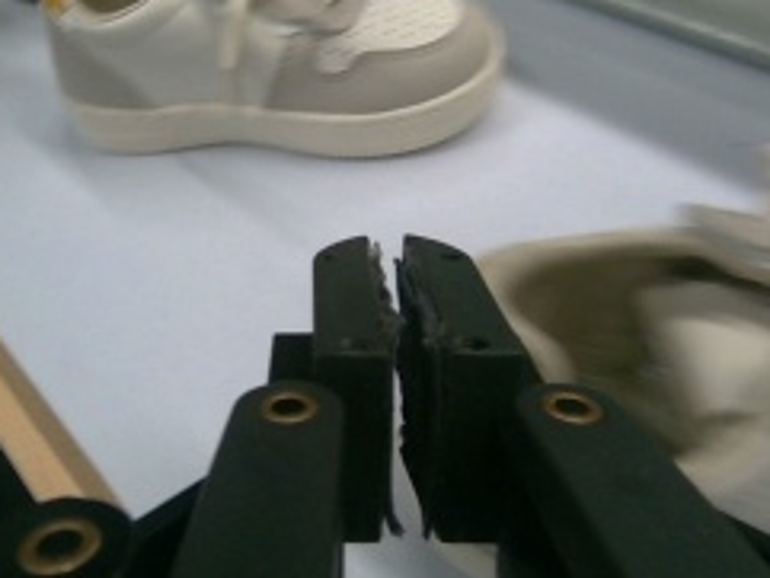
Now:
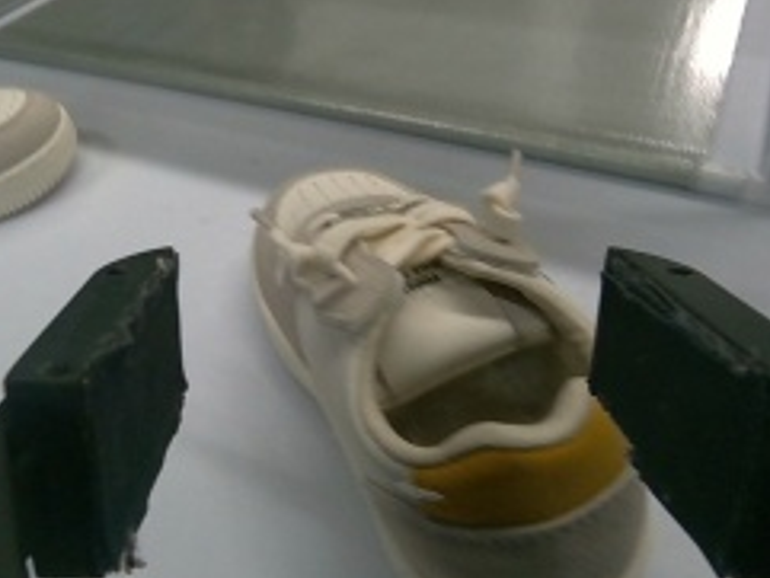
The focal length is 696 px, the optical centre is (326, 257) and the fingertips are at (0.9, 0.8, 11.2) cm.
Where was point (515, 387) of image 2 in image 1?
out of view
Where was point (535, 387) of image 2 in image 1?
out of view
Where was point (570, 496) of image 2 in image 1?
out of view
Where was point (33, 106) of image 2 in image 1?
[471, 21]
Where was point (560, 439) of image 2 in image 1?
out of view
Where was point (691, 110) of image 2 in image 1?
out of view
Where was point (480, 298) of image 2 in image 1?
out of view
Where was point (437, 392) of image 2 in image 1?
out of view
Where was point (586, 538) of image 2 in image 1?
out of view
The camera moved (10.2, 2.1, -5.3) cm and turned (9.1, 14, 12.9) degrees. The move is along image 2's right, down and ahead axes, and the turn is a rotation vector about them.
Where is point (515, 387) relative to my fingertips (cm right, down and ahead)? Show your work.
In image 1: out of view, so can't triangulate
Estimated depth ≈ 16.5 cm
Right of the camera = (x - centre x) × depth / focal length = (515 - 326) × 16.5 / 696 = 4.5 cm
Down from the camera = (y - centre y) × depth / focal length = (387 - 257) × 16.5 / 696 = 3.1 cm
Offset = (right, down, depth) - fingertips = (4.5, 3.1, 16.5) - (0.9, 0.8, 11.2) = (3.6, 2.3, 5.3) cm
Would the fingertips close on that exact spot? no
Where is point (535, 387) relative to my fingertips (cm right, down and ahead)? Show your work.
In image 1: out of view, so can't triangulate
Estimated depth ≈ 16.5 cm
Right of the camera = (x - centre x) × depth / focal length = (535 - 326) × 16.5 / 696 = 5.0 cm
Down from the camera = (y - centre y) × depth / focal length = (387 - 257) × 16.5 / 696 = 3.1 cm
Offset = (right, down, depth) - fingertips = (5.0, 3.1, 16.5) - (0.9, 0.8, 11.2) = (4.1, 2.3, 5.3) cm
Would the fingertips close on that exact spot? no
